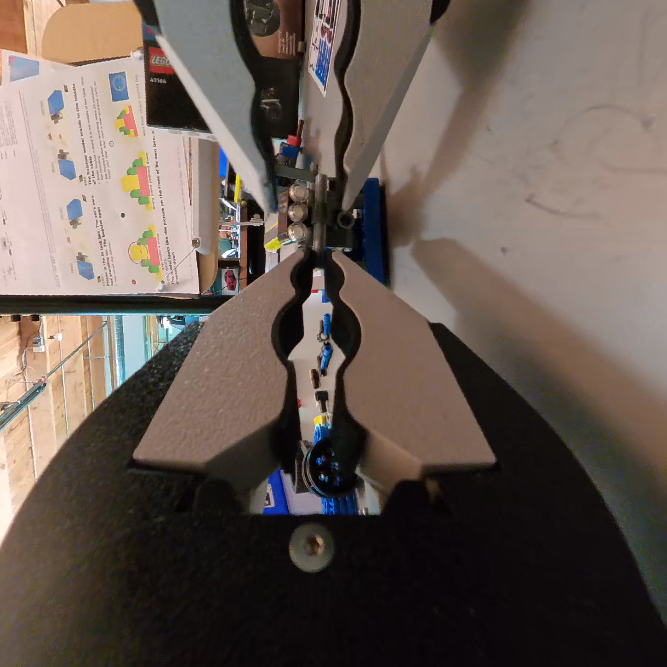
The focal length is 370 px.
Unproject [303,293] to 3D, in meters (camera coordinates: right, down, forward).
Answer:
(-0.010, -0.014, 0.119)

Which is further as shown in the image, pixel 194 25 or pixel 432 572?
pixel 194 25

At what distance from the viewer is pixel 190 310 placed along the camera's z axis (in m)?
0.805

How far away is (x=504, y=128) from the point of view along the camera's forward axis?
0.097 metres

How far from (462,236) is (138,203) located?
0.451 metres

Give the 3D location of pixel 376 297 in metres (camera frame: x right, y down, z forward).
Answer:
(0.012, -0.012, 0.106)

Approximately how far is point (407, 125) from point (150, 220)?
0.399 metres

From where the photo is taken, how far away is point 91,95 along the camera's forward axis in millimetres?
408

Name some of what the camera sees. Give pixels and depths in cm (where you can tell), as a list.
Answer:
- black wheel (328, 467)
- thin dark grey strip (321, 219): 14.1 cm
- printed instruction sheet (65, 176): 44.8 cm
- black box (166, 90): 29.9 cm

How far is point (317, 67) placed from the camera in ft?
0.901

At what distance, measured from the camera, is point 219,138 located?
11.1 cm

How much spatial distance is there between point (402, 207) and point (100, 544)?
0.145 metres

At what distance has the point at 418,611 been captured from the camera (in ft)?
0.161

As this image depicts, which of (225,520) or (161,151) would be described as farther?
(161,151)

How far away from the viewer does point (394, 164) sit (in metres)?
0.160

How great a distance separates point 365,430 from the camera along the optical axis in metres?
0.072

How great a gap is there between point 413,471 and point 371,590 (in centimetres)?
2.2
